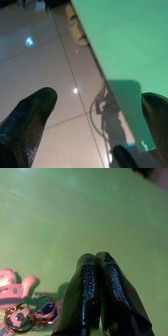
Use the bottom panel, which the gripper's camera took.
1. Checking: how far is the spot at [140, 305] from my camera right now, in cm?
6.2 centimetres.
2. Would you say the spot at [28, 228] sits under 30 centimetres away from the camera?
Yes.
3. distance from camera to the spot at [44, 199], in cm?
22.9 centimetres.
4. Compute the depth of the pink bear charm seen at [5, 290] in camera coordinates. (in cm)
12.9 centimetres.
